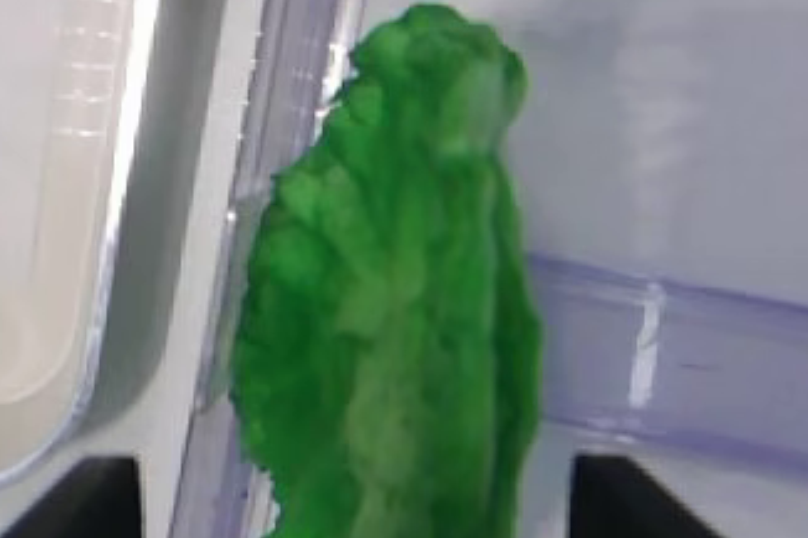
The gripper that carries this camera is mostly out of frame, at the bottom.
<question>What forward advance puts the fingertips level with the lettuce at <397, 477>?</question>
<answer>24 millimetres.</answer>
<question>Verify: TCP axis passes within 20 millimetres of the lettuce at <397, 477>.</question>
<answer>Yes.</answer>
